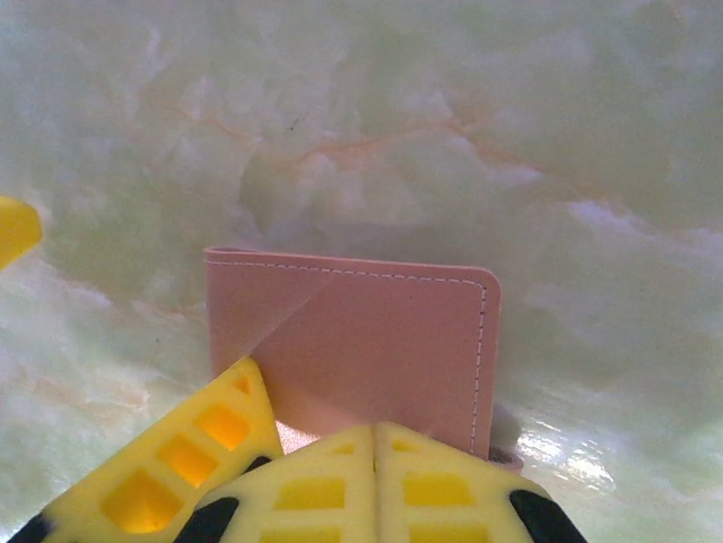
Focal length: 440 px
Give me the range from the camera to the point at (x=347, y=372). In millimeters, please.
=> It's 113 mm away.
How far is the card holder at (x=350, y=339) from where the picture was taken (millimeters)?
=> Depth: 112 mm.
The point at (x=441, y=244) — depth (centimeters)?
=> It's about 10.8 cm away.
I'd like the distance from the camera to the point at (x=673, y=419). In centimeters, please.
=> 10.0 cm.
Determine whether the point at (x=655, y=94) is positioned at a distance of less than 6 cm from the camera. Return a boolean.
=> False
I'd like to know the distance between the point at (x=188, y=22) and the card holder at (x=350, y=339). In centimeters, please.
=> They're about 9.4 cm apart.
